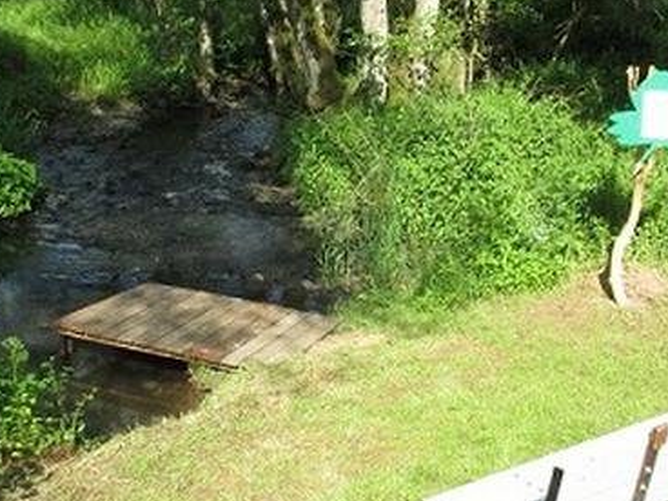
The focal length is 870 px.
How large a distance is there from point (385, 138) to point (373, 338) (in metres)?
3.54

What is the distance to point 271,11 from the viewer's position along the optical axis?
14773 mm

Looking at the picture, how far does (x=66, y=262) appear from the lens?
10014 mm

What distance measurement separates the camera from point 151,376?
7.40 metres

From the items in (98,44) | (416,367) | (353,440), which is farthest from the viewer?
(98,44)

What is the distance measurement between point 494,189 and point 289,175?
15.5 feet

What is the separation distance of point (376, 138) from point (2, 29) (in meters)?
10.0

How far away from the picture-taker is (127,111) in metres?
16.3

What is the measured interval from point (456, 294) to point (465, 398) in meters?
1.73

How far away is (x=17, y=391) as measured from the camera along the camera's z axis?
5.84m

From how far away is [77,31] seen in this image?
17.8 metres

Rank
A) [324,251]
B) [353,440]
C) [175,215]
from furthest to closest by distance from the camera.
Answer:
1. [175,215]
2. [324,251]
3. [353,440]

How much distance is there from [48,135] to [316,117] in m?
4.99

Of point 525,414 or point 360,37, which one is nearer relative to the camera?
point 525,414

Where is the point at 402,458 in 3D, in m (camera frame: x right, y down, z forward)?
(0.39, 1.20, 5.02)

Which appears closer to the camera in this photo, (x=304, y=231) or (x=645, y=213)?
(x=645, y=213)

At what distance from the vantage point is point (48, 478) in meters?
5.13

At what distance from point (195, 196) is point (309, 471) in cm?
779

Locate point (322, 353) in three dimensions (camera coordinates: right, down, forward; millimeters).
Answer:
(-92, 801, 6805)

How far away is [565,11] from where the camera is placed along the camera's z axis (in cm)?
1700

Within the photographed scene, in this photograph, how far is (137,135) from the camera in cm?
1508

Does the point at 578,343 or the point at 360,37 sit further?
the point at 360,37

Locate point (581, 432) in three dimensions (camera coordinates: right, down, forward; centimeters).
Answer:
(149, 110, 524)
